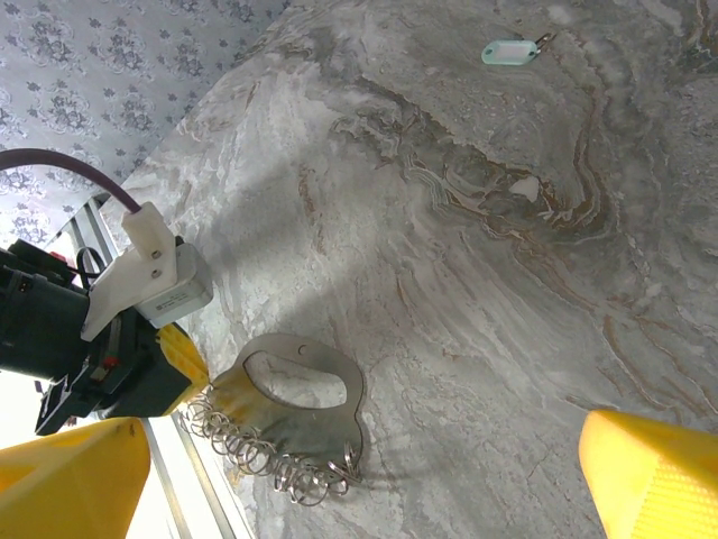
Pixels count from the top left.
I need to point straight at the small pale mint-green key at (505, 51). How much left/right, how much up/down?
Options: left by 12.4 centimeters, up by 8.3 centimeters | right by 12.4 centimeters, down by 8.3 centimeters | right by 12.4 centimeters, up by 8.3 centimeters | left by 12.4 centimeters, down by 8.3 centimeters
right by 12.4 centimeters, up by 8.3 centimeters
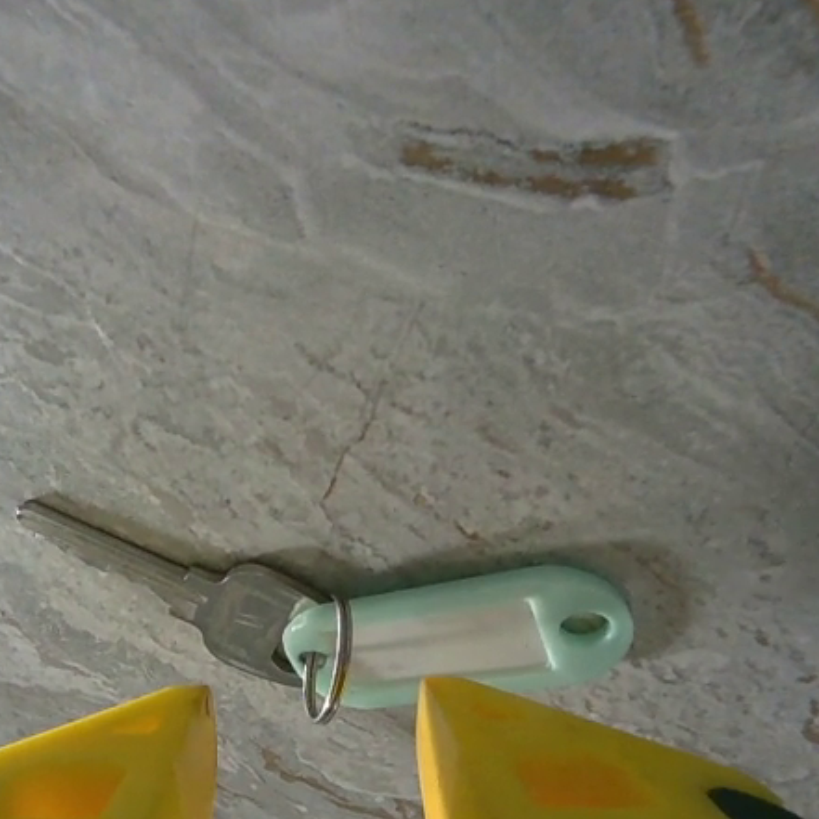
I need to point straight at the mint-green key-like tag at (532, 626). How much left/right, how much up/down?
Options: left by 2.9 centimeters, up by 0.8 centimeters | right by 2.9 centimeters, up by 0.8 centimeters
right by 2.9 centimeters, up by 0.8 centimeters
